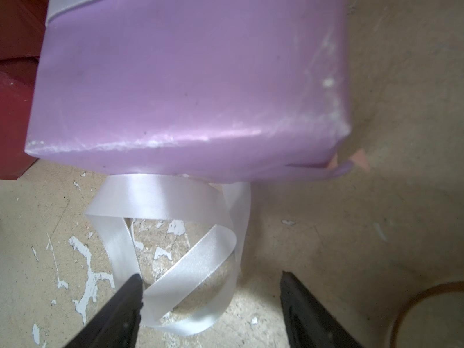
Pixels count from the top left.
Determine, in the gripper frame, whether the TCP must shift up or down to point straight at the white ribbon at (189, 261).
down
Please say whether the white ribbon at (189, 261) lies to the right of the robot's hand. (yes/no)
no
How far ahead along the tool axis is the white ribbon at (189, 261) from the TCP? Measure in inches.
1.3 in
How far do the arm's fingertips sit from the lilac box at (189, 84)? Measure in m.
0.084 m
